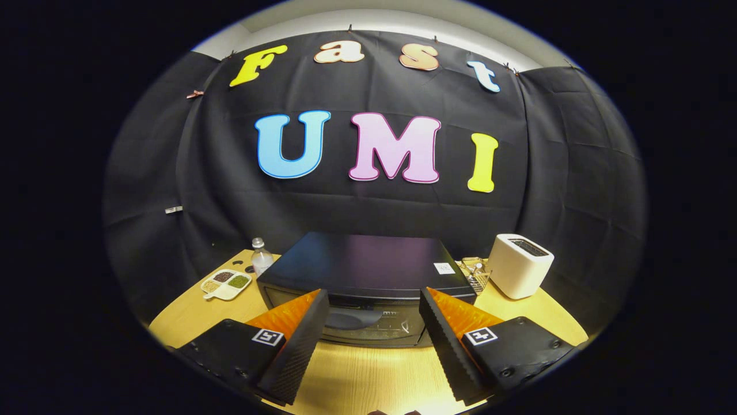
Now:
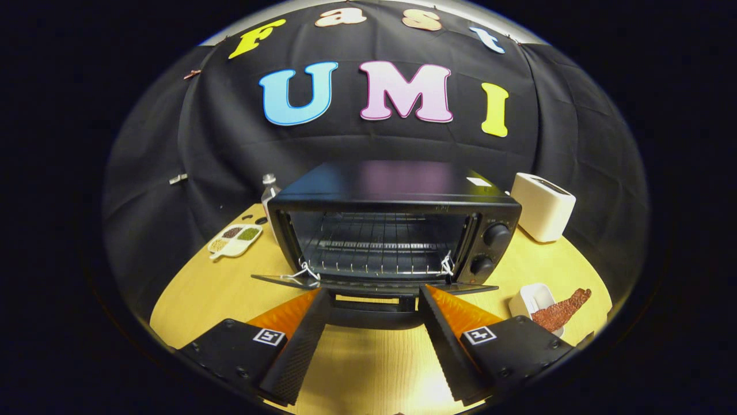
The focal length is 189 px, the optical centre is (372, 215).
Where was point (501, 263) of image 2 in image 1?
hidden
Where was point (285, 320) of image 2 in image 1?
on the gripper
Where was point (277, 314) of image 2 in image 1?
on the gripper
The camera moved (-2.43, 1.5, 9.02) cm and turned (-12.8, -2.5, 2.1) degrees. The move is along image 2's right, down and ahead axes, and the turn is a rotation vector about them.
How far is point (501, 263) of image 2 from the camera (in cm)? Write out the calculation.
Same point in image 1: hidden, so can't triangulate
Depth by eye ≈ 29.3 cm
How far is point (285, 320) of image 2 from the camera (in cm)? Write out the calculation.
Same point in image 1: it moves with the camera, so can't triangulate
Depth by eye ≈ 8.7 cm
